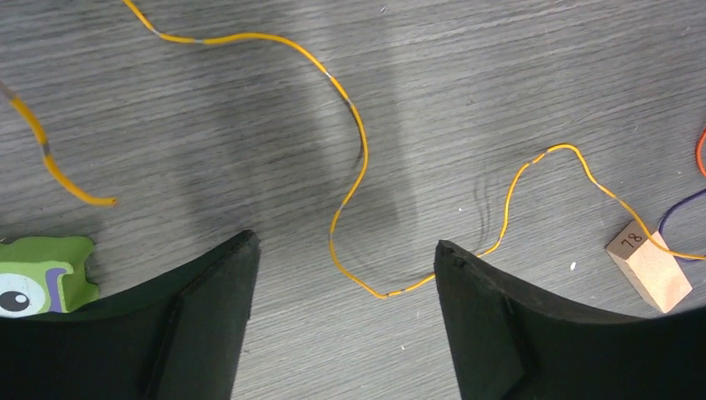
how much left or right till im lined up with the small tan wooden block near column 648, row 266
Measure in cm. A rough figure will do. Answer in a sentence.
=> Relative to the jaws, the side-to-side position of the small tan wooden block near column 648, row 266 is 18 cm to the right.
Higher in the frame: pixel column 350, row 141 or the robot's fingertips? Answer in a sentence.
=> Pixel column 350, row 141 is higher in the frame.
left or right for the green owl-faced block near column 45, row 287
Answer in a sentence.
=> In this image, the green owl-faced block near column 45, row 287 sits on the gripper's left.
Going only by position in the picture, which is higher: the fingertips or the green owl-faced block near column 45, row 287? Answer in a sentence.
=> The fingertips are higher in the picture.
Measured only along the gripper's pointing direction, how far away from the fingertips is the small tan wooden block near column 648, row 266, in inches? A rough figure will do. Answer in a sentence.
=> To be level with the small tan wooden block near column 648, row 266, the gripper must still advance 1 in.
